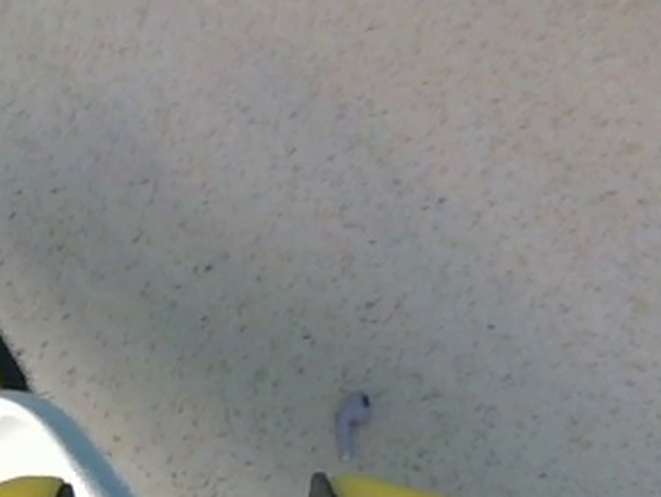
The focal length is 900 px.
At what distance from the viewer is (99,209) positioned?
1.548 feet

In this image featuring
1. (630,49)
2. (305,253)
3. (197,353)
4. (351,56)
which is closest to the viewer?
(197,353)

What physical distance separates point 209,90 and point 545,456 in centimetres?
27.1

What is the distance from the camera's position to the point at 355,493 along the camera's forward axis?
0.086 metres

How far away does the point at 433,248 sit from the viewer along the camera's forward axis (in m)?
0.504

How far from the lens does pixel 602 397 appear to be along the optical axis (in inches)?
18.72

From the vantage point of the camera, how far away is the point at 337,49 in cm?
57.3

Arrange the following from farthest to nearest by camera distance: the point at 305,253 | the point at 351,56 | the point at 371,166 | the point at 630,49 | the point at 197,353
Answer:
the point at 630,49 → the point at 351,56 → the point at 371,166 → the point at 305,253 → the point at 197,353

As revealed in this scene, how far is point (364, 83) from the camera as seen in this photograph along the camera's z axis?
1.842 feet

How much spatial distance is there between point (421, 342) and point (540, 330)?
6.5cm

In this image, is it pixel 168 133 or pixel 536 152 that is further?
pixel 536 152

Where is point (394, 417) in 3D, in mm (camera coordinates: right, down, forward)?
(29, 80, 445)

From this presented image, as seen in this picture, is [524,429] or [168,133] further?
[168,133]

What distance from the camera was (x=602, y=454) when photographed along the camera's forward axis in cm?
45.8

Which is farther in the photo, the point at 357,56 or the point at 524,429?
the point at 357,56

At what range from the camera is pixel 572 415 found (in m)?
0.466

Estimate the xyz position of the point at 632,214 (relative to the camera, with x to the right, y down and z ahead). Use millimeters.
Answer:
(170, -21, 546)

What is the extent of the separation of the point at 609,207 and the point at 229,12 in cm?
25.8

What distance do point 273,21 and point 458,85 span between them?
124mm

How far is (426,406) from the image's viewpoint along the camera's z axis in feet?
1.483

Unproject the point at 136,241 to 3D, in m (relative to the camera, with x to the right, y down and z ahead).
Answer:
(-0.103, -0.004, 0.466)

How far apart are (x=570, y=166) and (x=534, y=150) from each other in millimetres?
23

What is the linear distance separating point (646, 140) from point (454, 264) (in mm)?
165
